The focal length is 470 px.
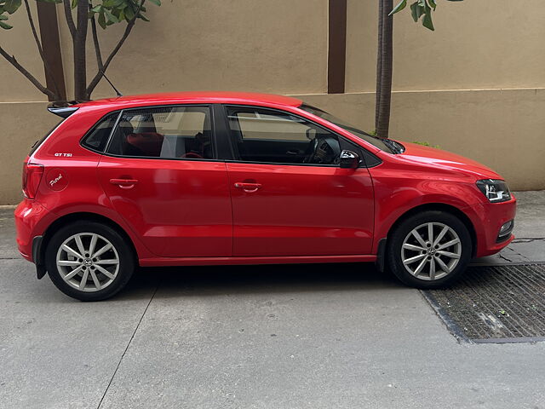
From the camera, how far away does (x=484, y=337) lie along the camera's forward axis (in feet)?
11.4

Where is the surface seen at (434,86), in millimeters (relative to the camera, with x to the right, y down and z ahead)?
(2611, -1898, 7535)

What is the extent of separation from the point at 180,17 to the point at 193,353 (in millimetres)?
5556

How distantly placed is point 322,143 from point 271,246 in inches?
40.2

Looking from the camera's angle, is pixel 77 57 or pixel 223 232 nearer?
pixel 223 232

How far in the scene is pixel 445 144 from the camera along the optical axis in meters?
7.62

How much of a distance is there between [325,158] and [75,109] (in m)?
2.26

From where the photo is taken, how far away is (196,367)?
3.18 metres

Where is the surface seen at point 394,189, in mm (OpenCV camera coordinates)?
(1060, -129, 4062)

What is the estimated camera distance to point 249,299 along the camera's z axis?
4195 mm

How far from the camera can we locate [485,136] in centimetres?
759

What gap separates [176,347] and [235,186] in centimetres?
138

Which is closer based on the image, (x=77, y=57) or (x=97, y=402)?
(x=97, y=402)

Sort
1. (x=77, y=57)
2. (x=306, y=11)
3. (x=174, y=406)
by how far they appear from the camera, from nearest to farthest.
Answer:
1. (x=174, y=406)
2. (x=77, y=57)
3. (x=306, y=11)

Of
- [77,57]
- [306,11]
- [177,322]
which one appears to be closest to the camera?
[177,322]

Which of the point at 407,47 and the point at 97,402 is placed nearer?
the point at 97,402

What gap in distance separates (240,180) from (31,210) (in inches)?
71.0

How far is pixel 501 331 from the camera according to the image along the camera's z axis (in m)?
3.55

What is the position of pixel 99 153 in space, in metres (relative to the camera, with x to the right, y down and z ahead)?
(-1.49, -0.44, 4.03)

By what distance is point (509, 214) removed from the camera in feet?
14.0

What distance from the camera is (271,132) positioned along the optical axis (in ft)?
14.0

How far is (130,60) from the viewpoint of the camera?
7258 mm

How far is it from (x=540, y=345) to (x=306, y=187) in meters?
2.11
